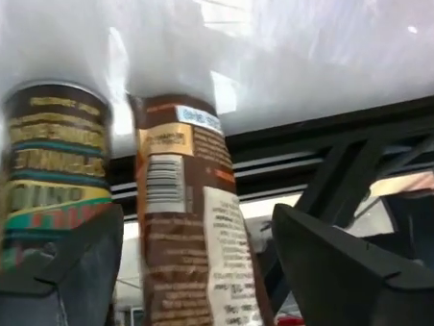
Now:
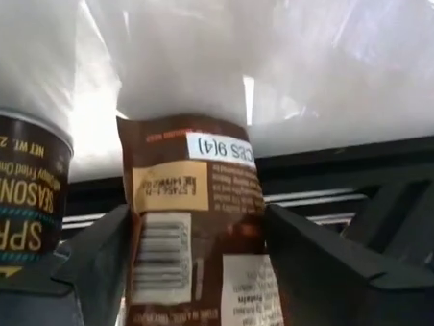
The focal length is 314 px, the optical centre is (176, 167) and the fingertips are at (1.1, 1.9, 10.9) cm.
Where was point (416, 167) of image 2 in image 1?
[355, 132]
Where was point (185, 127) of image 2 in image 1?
[175, 102]
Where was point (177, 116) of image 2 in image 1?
[168, 95]
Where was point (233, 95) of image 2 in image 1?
[206, 83]
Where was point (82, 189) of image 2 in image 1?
[115, 163]
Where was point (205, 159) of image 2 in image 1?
[189, 123]
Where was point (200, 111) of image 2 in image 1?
[184, 92]
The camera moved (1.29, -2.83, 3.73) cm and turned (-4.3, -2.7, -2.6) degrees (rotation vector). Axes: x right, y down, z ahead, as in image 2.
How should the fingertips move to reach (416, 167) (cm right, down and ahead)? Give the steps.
In image 1: (355, 132)
Lens distortion: small
Corrected for the turn = (355, 132) rotated by (4.3, 2.7, 2.6) degrees = (379, 115)
Parallax in y = 115 - 167 = -52 px
Pixels from centre = 115 - 167 = -52 px
Depth = (focal length * move down - pixels from centre * move ahead) / parallax = (314 * (-2.83) - (-52) * 3.73) / (-52) = (-888.62 - (-193.96)) / (-52) = -694.66 / (-52) = 13.4 cm
Right of the camera ≈ 10.4 cm
Down from the camera ≈ 0.0 cm
Offset = (right, down, depth) - fingertips = (10.4, 0.0, 13.4) - (1.1, 1.9, 10.9) = (9.3, -1.9, 2.5) cm
Is that point where the fingertips would close? no
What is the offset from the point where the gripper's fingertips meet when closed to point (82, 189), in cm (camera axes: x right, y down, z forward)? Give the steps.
In image 1: (115, 163)
Lens distortion: small
Corrected for the turn = (115, 163) rotated by (4.3, 2.7, 2.6) degrees = (131, 137)
Parallax in y = 137 - 189 = -52 px
Pixels from centre = 137 - 167 = -30 px
Depth = (focal length * move down - pixels from centre * move ahead) / parallax = (314 * (-2.83) - (-30) * 3.73) / (-52) = (-888.62 - (-111.9)) / (-52) = -776.72 / (-52) = 14.9 cm
Right of the camera = (x - centre x) * depth / focal length = (82 - 176) * 14.9 / 314 = -4.5 cm
Down from the camera = (y - centre y) * depth / focal length = (189 - 167) * 14.9 / 314 = 1.0 cm
Offset = (right, down, depth) - fingertips = (-4.5, 1.0, 14.9) - (1.1, 1.9, 10.9) = (-5.6, -0.9, 4.0) cm
Is that point where the fingertips would close? no
